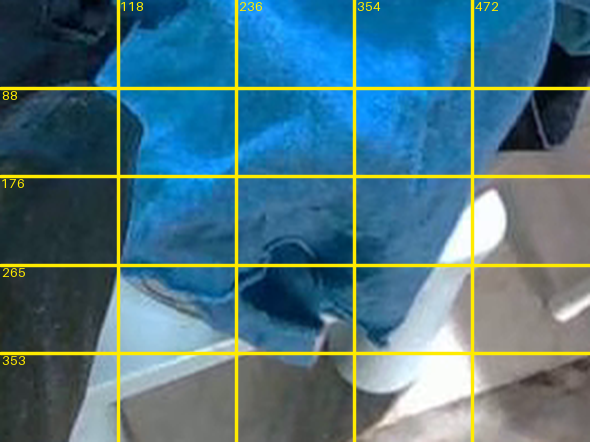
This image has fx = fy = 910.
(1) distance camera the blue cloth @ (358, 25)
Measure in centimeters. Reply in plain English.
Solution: Relative to the camera, the blue cloth @ (358, 25) sits at a depth of 14.2cm.
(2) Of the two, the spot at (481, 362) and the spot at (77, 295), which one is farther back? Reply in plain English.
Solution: Comparing the spot at (481, 362) with the spot at (77, 295), the object at greater depth is the spot at (481, 362).
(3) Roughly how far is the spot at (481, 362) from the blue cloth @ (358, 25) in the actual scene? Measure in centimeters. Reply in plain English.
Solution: Taking depth into account, the spot at (481, 362) and the blue cloth @ (358, 25) are 66.4cm apart.
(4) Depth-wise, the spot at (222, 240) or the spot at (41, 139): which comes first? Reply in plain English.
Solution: Looking at the spot at (222, 240) and the spot at (41, 139), what sits nearer the lens is the spot at (41, 139).
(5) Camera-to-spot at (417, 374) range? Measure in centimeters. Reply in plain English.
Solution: Relative to the camera, the spot at (417, 374) sits at a depth of 74.6cm.
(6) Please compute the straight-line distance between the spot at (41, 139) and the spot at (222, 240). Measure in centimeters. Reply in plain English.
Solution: The segment joining the spot at (41, 139) and the spot at (222, 240) has a length of 8.1cm.
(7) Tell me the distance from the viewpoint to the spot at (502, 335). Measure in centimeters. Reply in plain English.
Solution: The depth of the spot at (502, 335) is 78.5cm.
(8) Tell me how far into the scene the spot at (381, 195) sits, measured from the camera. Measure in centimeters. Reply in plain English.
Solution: The camera is separated from the spot at (381, 195) by 15.3cm.
